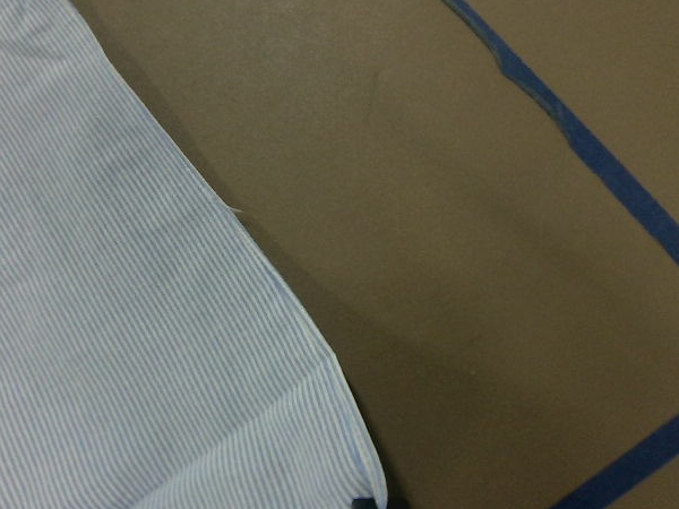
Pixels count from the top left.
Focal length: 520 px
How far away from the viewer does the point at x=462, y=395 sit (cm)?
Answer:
It's roughly 20 cm from the lens.
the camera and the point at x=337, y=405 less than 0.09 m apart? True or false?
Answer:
false
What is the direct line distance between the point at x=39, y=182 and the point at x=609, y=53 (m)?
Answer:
It's about 0.25 m.
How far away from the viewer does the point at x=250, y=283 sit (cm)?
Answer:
Approximately 21 cm.
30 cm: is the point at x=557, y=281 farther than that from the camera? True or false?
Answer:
false
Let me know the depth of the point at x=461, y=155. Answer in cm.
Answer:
It's roughly 21 cm from the lens.
